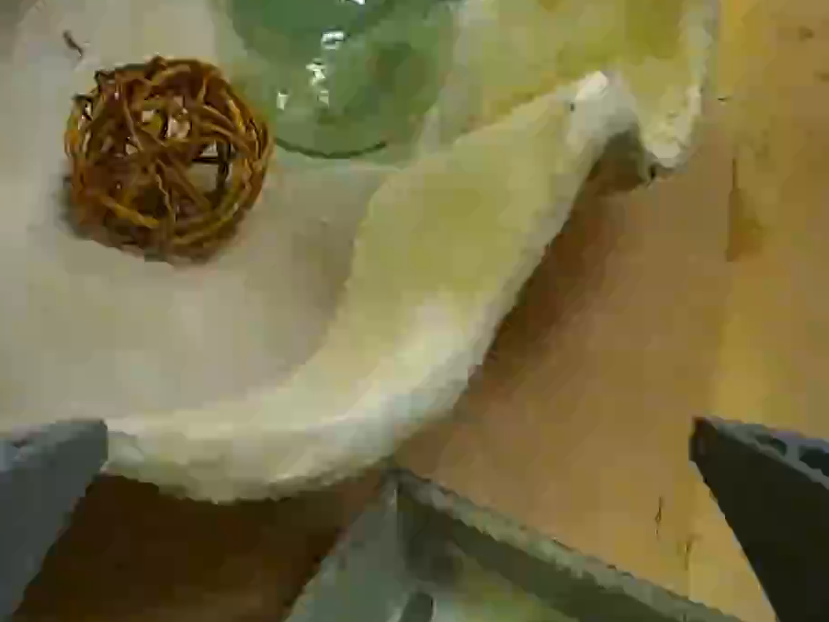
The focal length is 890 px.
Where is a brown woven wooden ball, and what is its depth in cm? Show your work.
Pixel: (169, 153)
Edge pixels: (67, 158), (269, 158)
Span in pixels = 269 − 67 = 202 px
Real span ≈ 7.8 cm
Depth = focal length × real span ÷ span in pixels = 890 × 7.8 ÷ 202 = 34.4 cm
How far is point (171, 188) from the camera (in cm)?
33.9
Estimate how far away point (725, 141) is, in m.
0.418
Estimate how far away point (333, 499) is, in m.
0.352
